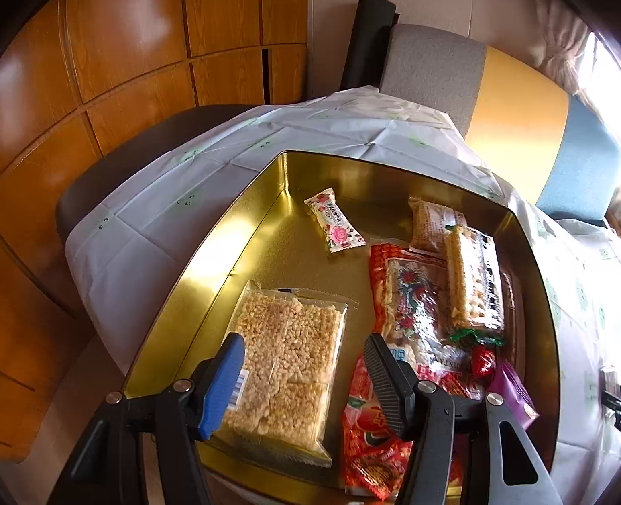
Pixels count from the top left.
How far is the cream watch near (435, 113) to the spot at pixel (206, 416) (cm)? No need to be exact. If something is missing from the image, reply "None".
None

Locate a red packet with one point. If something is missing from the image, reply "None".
(411, 305)

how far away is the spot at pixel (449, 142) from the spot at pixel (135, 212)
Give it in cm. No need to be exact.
58

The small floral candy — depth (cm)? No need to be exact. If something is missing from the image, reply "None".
23

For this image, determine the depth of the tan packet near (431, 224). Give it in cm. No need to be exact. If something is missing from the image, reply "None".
22

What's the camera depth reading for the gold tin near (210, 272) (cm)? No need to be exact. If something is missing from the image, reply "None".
18

